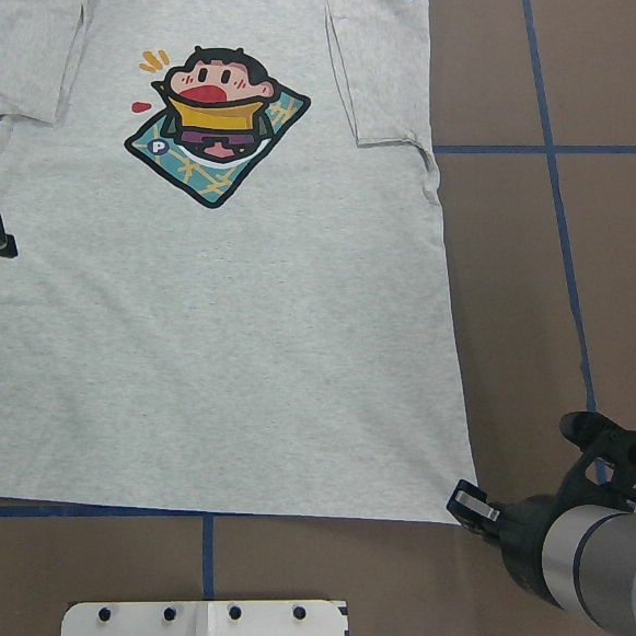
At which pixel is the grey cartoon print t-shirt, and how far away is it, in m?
(209, 162), 0.885 m
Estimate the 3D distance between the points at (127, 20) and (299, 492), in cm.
59.4
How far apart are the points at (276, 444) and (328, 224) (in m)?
0.247
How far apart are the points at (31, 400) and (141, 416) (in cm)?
11.6
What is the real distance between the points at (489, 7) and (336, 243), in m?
0.390
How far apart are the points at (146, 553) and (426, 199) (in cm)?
48.2
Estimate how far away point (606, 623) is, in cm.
46.3
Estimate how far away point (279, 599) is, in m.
0.719
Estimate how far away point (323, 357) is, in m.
0.812
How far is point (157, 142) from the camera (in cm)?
89.4
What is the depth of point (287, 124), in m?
0.908
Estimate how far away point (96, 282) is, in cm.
83.6
